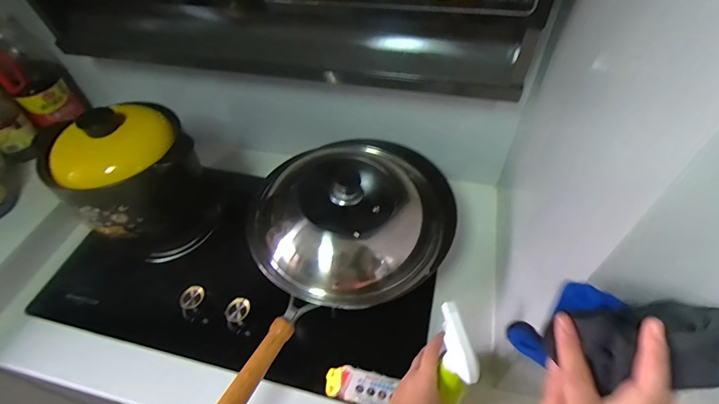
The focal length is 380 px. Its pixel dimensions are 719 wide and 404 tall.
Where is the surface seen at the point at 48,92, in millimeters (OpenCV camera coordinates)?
(-641, -227, 786)

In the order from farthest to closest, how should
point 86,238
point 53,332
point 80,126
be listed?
1. point 86,238
2. point 53,332
3. point 80,126

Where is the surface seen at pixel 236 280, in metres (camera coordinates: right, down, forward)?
(-0.238, 0.152, 0.735)

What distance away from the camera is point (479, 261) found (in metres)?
0.737

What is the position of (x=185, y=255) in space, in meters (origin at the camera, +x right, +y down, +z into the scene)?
(-0.358, 0.110, 0.783)

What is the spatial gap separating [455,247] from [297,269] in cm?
31.8

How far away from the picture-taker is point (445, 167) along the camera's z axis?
94.7cm

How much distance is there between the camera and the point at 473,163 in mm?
883

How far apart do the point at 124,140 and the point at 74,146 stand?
0.069 m

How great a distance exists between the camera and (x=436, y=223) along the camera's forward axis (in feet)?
2.104

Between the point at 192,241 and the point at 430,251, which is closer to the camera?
the point at 430,251

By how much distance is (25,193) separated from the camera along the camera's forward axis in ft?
2.419

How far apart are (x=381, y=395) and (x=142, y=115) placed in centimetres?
60.3

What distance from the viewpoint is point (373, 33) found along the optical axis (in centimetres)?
108.0

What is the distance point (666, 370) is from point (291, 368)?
2.100 ft

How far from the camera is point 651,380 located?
26.4cm

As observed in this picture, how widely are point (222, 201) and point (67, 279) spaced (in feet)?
1.019

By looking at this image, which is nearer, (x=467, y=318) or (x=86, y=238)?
(x=467, y=318)

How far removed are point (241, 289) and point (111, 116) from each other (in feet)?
1.189

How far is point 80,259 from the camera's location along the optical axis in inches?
30.40

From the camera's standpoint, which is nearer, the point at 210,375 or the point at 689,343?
the point at 689,343

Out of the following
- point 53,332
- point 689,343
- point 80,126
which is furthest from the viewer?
point 53,332

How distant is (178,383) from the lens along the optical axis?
2.113 feet
